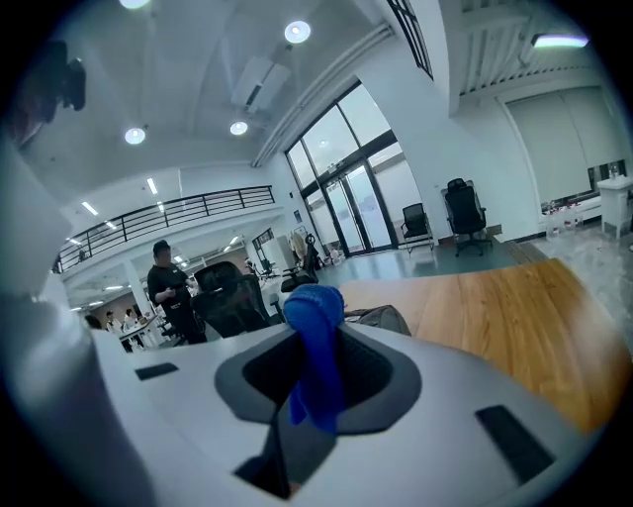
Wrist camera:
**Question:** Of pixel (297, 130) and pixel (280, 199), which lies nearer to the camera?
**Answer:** pixel (297, 130)

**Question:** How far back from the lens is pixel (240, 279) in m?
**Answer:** 0.92 m

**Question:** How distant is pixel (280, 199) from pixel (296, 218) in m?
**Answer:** 1.15 m

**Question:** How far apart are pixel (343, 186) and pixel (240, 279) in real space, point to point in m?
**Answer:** 4.09 m

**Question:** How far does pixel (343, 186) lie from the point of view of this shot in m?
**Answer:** 4.22 m

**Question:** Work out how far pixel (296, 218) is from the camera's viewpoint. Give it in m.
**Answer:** 5.54 m

